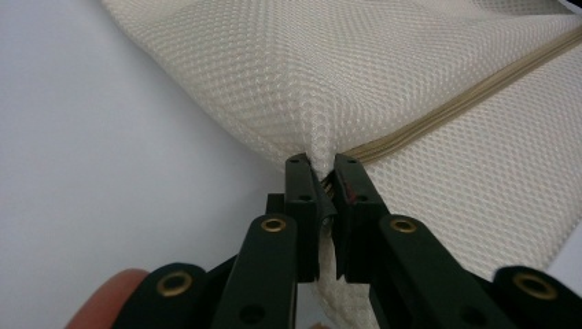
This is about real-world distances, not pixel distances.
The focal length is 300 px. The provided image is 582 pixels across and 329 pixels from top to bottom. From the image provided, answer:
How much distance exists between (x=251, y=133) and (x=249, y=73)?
0.03 metres

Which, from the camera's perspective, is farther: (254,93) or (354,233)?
(254,93)

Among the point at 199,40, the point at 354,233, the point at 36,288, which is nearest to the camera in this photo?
the point at 354,233

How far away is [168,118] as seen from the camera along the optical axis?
0.554 ft

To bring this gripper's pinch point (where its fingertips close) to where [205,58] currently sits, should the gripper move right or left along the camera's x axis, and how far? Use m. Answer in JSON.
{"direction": "left", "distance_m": 0.056}

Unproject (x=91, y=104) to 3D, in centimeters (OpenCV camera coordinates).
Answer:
(-11.2, -3.4, 16.6)

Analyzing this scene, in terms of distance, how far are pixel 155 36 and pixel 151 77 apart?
0.02 meters

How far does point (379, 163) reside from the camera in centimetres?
16.7

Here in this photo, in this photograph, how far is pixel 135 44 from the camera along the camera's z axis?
19.7cm

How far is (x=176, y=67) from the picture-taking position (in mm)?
167

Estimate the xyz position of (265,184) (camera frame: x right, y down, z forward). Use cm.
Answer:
(-1.3, 1.0, 15.5)

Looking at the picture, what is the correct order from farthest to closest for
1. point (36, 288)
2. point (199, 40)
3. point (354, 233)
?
1. point (199, 40)
2. point (36, 288)
3. point (354, 233)

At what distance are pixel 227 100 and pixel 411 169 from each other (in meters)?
0.11

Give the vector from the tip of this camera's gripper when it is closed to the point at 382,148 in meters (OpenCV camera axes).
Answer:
(0.041, -0.017, 0.053)

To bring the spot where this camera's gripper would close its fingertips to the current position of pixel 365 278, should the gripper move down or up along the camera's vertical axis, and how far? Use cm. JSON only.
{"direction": "down", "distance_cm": 2.3}

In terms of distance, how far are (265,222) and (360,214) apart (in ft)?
0.08

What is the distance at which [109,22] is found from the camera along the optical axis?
0.666 feet

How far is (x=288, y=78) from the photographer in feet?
0.42

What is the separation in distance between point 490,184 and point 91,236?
20.9 cm

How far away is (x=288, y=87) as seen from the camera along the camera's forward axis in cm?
12.6

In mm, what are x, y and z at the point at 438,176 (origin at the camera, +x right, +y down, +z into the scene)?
(84, 6, 170)

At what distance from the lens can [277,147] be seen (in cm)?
13.7

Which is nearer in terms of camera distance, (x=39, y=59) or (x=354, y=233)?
(x=354, y=233)

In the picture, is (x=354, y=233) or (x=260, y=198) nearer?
(x=354, y=233)

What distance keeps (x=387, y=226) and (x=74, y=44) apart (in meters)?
0.22

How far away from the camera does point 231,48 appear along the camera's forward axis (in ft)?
0.51

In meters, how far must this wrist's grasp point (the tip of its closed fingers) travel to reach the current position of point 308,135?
0.02
